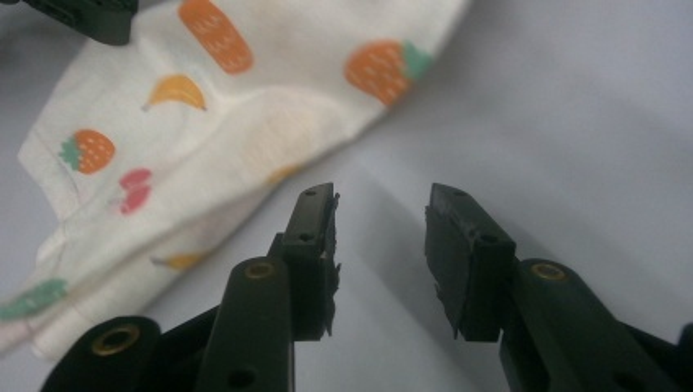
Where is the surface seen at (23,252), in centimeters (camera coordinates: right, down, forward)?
(-16.4, 2.9, 18.0)

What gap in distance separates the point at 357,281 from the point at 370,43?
0.083m

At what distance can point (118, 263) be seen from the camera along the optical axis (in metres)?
0.138

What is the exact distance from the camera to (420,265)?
13.0cm

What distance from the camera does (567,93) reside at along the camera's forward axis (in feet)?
0.442

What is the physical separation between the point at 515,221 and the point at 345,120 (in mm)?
71

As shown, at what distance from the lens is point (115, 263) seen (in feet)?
0.454

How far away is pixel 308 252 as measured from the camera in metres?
0.074

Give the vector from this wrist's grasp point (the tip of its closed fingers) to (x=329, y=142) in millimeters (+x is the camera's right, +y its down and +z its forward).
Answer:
(-15, -26, 16)

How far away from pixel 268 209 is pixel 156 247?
47mm

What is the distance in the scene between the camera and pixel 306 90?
0.443 feet

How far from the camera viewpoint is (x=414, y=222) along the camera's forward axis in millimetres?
134

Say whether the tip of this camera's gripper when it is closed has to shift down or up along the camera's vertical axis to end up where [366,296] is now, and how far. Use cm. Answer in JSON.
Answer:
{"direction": "down", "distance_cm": 3.1}

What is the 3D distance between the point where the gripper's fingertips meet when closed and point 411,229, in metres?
0.027

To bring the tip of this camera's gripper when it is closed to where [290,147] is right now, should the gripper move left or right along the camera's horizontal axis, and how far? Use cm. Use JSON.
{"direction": "left", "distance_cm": 2.9}

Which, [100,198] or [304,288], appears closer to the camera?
[304,288]

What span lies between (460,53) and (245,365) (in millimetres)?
146

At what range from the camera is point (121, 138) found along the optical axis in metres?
0.174

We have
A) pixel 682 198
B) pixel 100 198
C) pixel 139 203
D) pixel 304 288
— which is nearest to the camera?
pixel 304 288

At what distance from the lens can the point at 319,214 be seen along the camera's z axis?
0.084 metres

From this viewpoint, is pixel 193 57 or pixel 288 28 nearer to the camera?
pixel 288 28

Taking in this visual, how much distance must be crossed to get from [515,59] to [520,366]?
12.4 centimetres

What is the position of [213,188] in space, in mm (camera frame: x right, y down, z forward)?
(-50, -3, 133)

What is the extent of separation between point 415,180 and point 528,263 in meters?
0.073

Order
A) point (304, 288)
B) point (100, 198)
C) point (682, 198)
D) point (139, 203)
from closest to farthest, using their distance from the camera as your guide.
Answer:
point (304, 288), point (682, 198), point (139, 203), point (100, 198)

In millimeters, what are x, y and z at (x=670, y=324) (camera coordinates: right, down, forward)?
(99, 39, 107)

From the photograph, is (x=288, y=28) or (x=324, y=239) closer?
(x=324, y=239)
